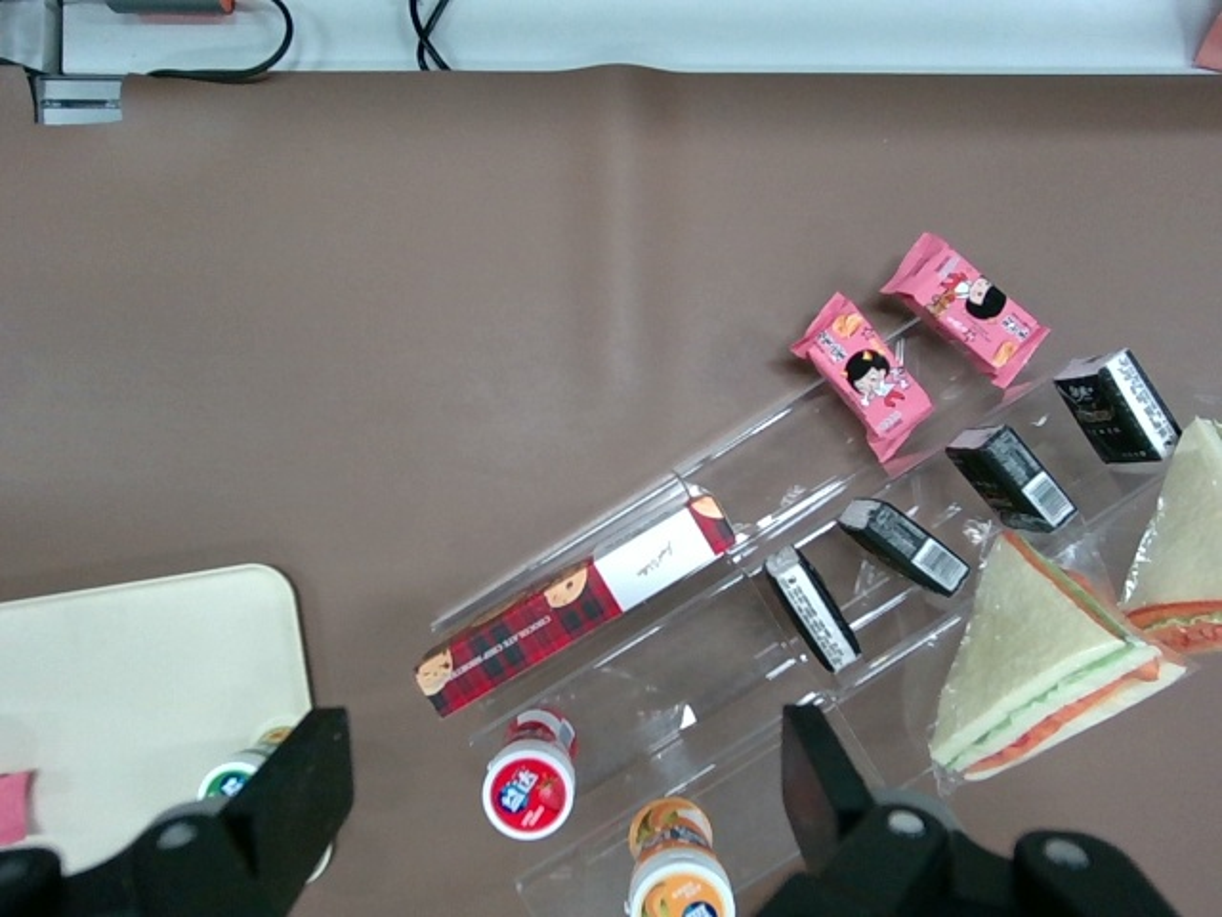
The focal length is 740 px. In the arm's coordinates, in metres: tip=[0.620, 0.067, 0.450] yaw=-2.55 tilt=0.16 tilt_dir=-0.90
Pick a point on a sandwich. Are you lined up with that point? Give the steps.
Sandwich: pixel (1051, 663)
Spot straight below the gripper: (615, 554)
Error right in the image: about 0.228 m
Error up in the image: about -0.051 m
Image right, in the arm's axes = (cos(yaw), sin(yaw)) = (cos(-2.55), sin(-2.55)) = (-0.830, -0.558)
Image up, in the arm's axes = (-sin(yaw), cos(yaw)) = (0.558, -0.830)
Move = error right * image right + error up * image up = 0.228 * (-0.830, -0.558) + (-0.051) * (0.558, -0.830) = (-0.218, -0.085) m
Target = tip + move = (0.620, 0.067) + (-0.218, -0.085) = (0.402, -0.018) m
Distance to move = sqrt((-0.218)^2 + (-0.085)^2) = 0.234 m
Lined up (within 0.02 m)? 0.234 >= 0.02, so no
